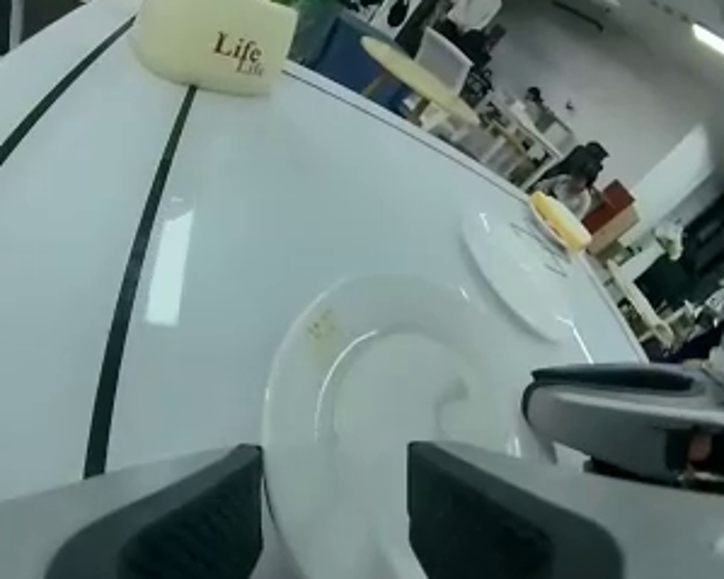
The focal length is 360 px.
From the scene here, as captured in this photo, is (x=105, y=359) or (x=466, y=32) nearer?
(x=105, y=359)

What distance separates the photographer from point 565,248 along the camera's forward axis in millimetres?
575

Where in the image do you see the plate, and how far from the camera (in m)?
(374, 405), 0.136 m

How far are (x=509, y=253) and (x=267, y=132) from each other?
11.14 inches

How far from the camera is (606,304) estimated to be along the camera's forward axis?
0.54 meters

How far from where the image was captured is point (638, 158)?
160.14 inches

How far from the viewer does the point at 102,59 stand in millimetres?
192

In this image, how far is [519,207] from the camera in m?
0.55

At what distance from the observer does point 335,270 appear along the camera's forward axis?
205 mm

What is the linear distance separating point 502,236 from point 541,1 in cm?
679.6

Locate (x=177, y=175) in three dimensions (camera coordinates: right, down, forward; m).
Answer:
(-0.098, -0.061, 0.176)

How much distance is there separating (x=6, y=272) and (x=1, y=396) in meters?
0.05

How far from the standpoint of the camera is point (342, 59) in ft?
5.91

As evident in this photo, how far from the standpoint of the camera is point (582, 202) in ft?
9.32

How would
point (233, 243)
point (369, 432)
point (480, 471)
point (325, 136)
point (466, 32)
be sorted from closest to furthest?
1. point (480, 471)
2. point (369, 432)
3. point (233, 243)
4. point (325, 136)
5. point (466, 32)

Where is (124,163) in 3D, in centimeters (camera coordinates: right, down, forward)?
(-12.1, -6.4, 15.8)

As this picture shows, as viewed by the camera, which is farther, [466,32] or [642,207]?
[642,207]

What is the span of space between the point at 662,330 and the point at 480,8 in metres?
3.17
